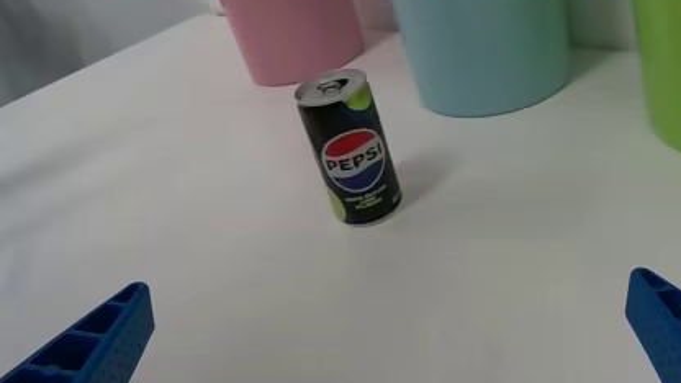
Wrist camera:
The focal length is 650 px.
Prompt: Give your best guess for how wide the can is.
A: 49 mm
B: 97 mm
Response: A

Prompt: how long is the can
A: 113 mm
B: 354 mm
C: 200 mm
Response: A

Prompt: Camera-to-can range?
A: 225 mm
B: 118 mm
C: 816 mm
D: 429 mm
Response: D

